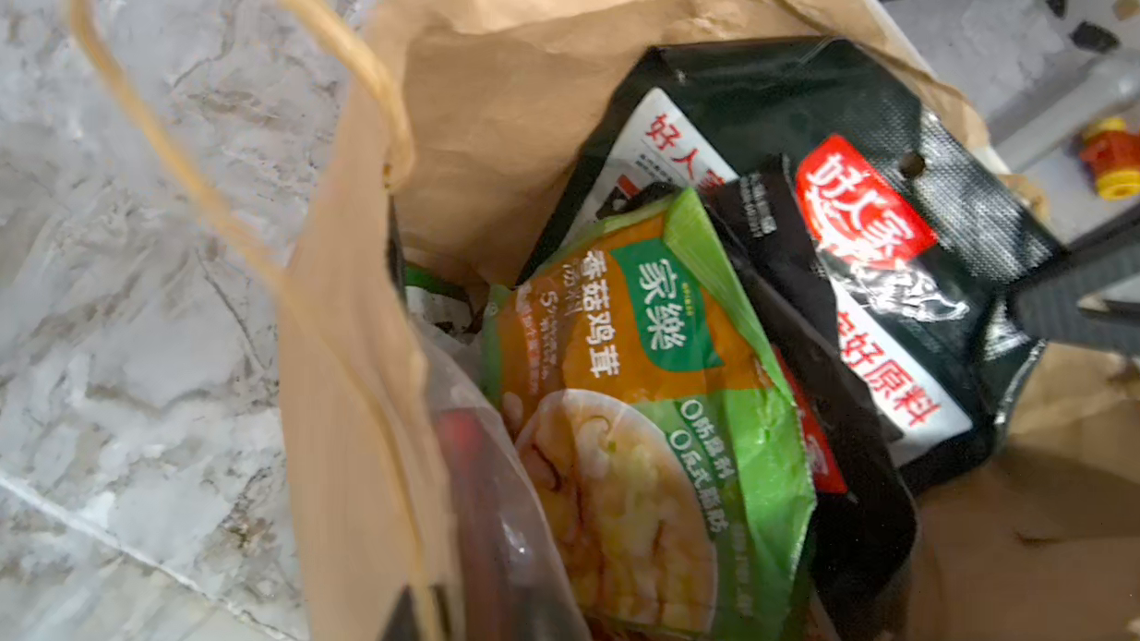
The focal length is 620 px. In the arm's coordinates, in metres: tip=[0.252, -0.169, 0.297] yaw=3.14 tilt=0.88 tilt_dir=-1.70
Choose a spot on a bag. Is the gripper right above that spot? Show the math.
Bag: at (511, 30)
Where the gripper would land: (487, 614)
Error right in the picture: about 0.011 m
Error up in the picture: about 0.128 m
Picture right, in the arm's axes = (cos(yaw), sin(yaw)) = (cos(3.14), sin(3.14)) = (-1.000, 0.002)
Picture up, in the arm's axes = (-sin(yaw), cos(yaw)) = (-0.002, -1.000)
Move = error right * picture right + error up * picture up = 0.011 * (-1.000, 0.002) + 0.128 * (-0.002, -1.000) = (-0.011, -0.128) m
Goal = tip + move = (0.252, -0.169) + (-0.011, -0.128) = (0.241, -0.297) m
Length of the move = sqrt((-0.011)^2 + (-0.128)^2) = 0.128 m
Lined up (within 0.02 m)? 0.128 >= 0.02, so no
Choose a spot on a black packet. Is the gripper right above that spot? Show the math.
Black packet: at (770, 99)
Where the gripper would land: (487, 614)
Error right in the picture: about 0.097 m
Error up in the picture: about 0.129 m
Picture right, in the arm's axes = (cos(yaw), sin(yaw)) = (cos(3.14), sin(3.14)) = (-1.000, 0.002)
Picture up, in the arm's axes = (-sin(yaw), cos(yaw)) = (-0.002, -1.000)
Move = error right * picture right + error up * picture up = 0.097 * (-1.000, 0.002) + 0.129 * (-0.002, -1.000) = (-0.097, -0.129) m
Goal = tip + move = (0.252, -0.169) + (-0.097, -0.129) = (0.155, -0.298) m
Length of the move = sqrt((-0.097)^2 + (-0.129)^2) = 0.161 m
Lined up (within 0.02 m)? 0.161 >= 0.02, so no
